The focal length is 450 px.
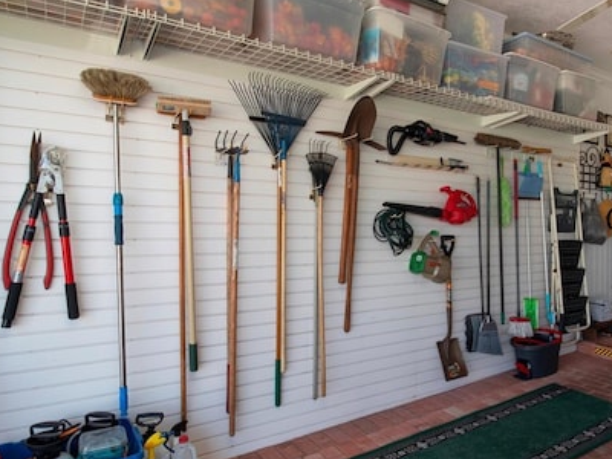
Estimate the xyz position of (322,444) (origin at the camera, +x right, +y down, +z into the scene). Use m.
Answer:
(0.11, 1.32, 2.80)

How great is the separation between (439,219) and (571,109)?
1571 mm

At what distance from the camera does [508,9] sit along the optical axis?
342 cm

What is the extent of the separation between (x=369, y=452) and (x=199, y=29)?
2.46m

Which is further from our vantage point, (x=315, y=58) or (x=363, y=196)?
(x=363, y=196)

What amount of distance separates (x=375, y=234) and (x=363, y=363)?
0.89 m

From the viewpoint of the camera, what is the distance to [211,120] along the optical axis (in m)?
2.54

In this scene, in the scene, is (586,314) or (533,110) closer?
(533,110)

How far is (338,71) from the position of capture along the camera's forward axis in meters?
2.60

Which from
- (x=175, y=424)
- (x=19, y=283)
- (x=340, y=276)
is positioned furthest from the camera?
(x=340, y=276)

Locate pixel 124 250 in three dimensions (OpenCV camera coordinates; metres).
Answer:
(-0.89, 0.10, 2.35)

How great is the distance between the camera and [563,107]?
142 inches

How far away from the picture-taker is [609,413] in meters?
3.01

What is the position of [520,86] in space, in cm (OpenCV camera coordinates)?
(167, -111, 333)

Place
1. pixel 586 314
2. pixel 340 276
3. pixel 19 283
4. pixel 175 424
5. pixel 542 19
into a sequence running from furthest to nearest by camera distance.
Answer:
pixel 586 314 > pixel 542 19 > pixel 340 276 > pixel 175 424 > pixel 19 283

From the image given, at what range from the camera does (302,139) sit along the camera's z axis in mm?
2809

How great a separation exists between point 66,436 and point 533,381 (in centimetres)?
335

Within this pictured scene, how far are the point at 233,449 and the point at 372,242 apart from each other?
5.02 ft

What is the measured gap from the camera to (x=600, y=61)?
4.47 m

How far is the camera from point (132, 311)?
7.79ft

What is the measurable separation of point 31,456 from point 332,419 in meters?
1.65

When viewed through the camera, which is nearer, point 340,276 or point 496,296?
point 340,276

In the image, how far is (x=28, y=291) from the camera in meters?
2.17
